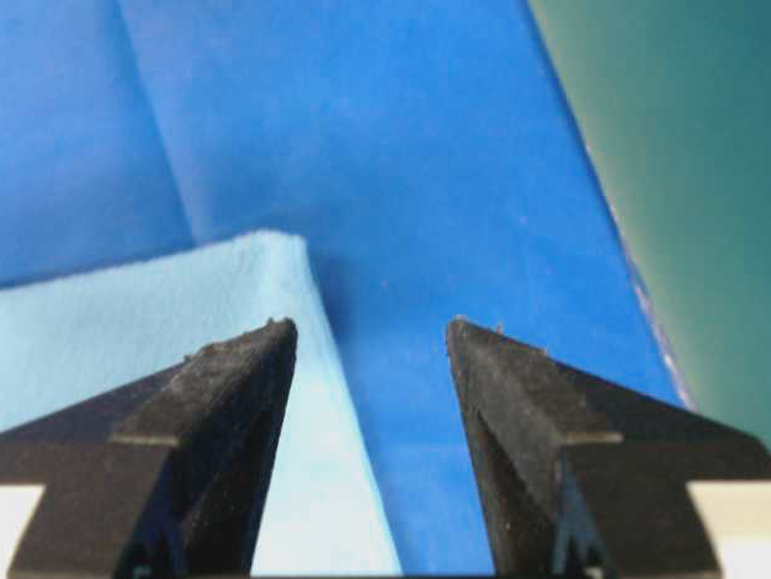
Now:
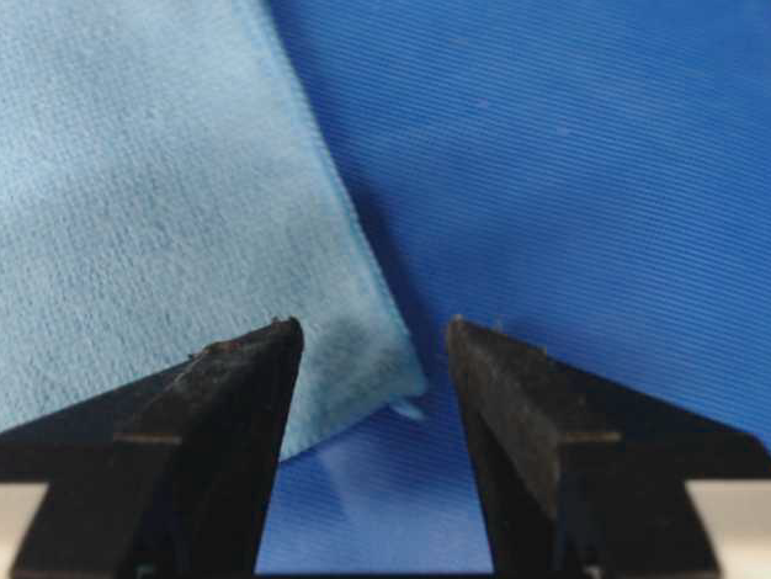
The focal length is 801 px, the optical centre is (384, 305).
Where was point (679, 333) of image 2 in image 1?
out of view
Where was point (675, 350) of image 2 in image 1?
out of view
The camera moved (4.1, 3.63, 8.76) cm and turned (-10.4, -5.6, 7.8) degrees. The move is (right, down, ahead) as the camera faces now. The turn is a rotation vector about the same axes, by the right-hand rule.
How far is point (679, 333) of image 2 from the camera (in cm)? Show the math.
Match in image 1: out of view, so can't triangulate
Estimated depth ≈ 20.0 cm
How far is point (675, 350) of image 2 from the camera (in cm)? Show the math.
Match in image 1: out of view, so can't triangulate
Estimated depth ≈ 19.9 cm
